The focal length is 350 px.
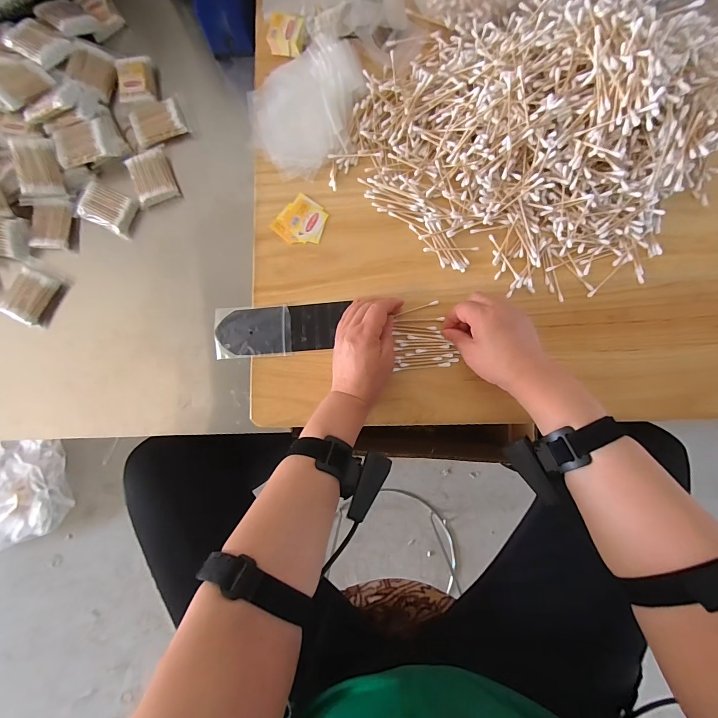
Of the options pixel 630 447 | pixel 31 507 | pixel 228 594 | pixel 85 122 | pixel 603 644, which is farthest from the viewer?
pixel 31 507

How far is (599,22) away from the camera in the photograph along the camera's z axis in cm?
33.5

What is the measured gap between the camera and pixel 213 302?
1.706 ft

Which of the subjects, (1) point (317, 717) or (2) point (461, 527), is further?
(2) point (461, 527)

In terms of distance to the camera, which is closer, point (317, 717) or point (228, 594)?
point (228, 594)

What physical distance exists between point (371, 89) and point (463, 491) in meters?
0.869

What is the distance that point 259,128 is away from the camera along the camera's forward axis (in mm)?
468

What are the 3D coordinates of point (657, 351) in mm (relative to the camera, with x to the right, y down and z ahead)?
(366, -9, 429)

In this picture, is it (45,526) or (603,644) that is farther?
(45,526)

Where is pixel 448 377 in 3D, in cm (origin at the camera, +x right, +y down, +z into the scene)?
(11.0, 2.3, 43.4)

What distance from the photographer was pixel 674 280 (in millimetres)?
431

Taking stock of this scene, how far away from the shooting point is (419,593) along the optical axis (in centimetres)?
49.1

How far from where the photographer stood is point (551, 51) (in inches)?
14.54

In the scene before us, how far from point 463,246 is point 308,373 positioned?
25.6 cm

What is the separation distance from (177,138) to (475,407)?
591mm

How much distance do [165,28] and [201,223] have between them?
425 mm

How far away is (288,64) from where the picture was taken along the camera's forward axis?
478 millimetres

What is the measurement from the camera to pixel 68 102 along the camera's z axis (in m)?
0.487

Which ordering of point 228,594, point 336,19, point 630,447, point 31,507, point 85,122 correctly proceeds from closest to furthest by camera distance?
point 228,594, point 630,447, point 336,19, point 85,122, point 31,507

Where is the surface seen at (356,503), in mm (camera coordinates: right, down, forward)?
(-2, 145, 351)

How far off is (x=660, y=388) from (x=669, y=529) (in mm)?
230

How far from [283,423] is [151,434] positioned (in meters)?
0.215

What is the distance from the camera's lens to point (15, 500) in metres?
0.866
